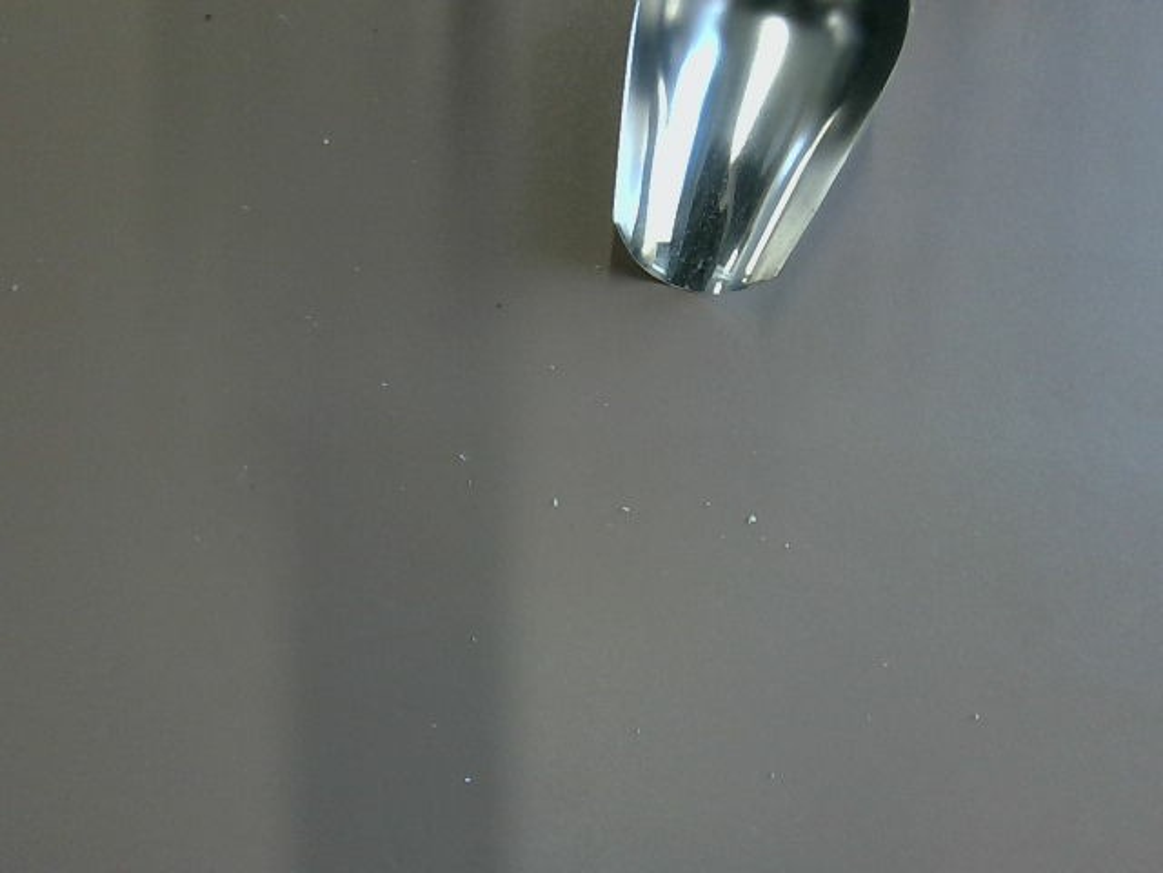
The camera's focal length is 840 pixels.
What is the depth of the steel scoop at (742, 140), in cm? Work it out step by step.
Actual span ≈ 8.5 cm
Opposite edges: (622, 130), (848, 150)
Span in the image = sqrt((848 - 622)^2 + (150 - 130)^2) = 227 px
Depth = focal length * actual span / span in the image = 840 * 8.5 / 227 = 31.5 cm
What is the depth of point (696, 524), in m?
0.345
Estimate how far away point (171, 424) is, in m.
0.348
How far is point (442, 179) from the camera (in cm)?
34.3
